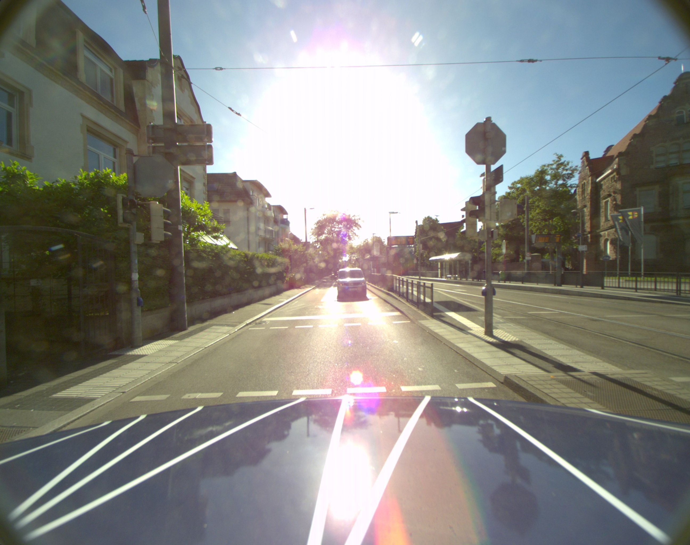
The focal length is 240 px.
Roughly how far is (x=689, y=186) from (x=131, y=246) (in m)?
43.0

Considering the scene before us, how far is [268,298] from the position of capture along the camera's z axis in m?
14.6

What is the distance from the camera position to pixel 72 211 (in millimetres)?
5449

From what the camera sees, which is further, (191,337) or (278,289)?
(278,289)

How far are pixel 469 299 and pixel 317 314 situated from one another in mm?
7688

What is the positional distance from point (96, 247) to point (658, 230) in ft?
141

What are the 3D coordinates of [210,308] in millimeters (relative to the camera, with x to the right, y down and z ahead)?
(-4704, 1143, 8372)

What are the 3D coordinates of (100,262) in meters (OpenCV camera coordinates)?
(-5.01, -0.26, 4.94)

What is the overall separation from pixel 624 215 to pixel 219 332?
31.3 m

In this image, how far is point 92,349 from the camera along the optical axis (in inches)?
196

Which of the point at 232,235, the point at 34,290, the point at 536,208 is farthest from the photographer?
the point at 536,208

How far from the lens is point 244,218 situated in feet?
78.8

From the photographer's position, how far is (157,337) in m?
6.00

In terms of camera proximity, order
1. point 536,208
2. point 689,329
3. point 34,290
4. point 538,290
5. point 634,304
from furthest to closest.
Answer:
point 536,208
point 538,290
point 634,304
point 689,329
point 34,290

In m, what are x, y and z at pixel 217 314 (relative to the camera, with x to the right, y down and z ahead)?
(-4.70, 1.44, 8.84)

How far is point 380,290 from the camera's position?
16.9 m

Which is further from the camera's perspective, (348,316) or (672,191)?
(672,191)

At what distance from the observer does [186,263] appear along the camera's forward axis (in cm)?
680

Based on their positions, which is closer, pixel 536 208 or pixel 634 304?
pixel 634 304

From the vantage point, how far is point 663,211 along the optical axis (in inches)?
989

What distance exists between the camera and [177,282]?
6.27m

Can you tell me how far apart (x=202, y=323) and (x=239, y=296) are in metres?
2.92

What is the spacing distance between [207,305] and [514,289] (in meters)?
17.9
